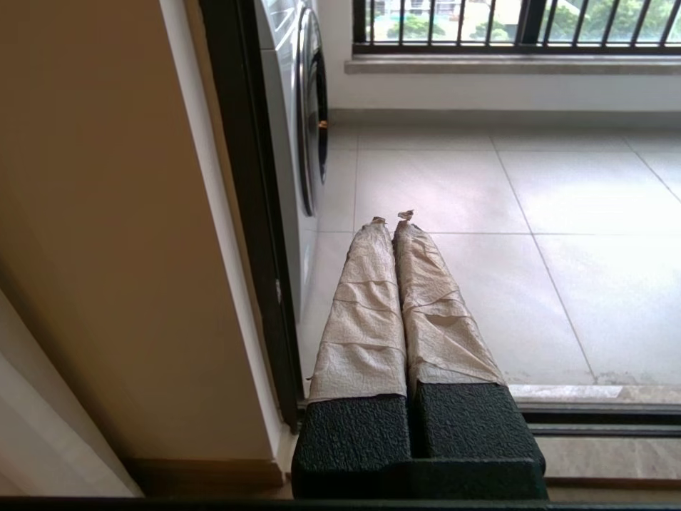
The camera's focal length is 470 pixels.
Ranking the balcony floor seen at (607, 213) and pixel (142, 377) by distance from the camera, which comes out farther? Reply in plain English. -> It's the balcony floor seen at (607, 213).
Work out how far pixel (508, 282) is from the camera's viewpoint. Reply in plain English. -> It's about 1.43 m away.
What's the camera depth reading for the door track seen at (620, 412)? Reply in plain English. -> Around 0.97 m.
Distance from the balcony floor seen at (607, 213) to the door track seen at (620, 412)? Reply in plain English. -> ~0.93 m
Find the real distance, not the image one, between pixel (669, 349) and pixel (495, 287). Reply in plain English. -> roughly 0.48 m
How far is pixel (495, 287) from where the picture was taken? Reply in plain English. -> Maybe 1.42 m.
